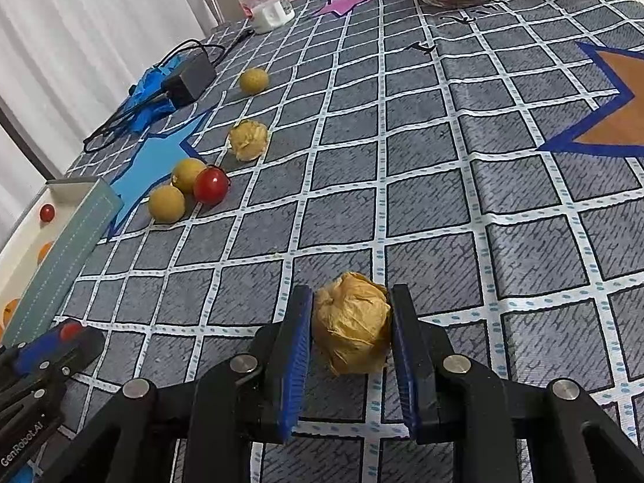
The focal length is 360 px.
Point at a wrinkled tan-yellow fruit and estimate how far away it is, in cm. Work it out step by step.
Position in the image: (249, 137)
Edge pixels: (230, 146), (268, 133)
Size in pixels = sqrt((268 - 230)^2 + (146 - 133)^2) = 40 px
Real size ≈ 2.7 cm
Distance = focal length * real size / size in pixels = 360 * 2.7 / 40 = 24.3 cm
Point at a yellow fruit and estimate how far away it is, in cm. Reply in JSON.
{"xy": [168, 203], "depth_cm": 21.5}
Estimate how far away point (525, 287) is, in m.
0.118
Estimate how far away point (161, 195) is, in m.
0.215
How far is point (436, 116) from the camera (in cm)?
20.3
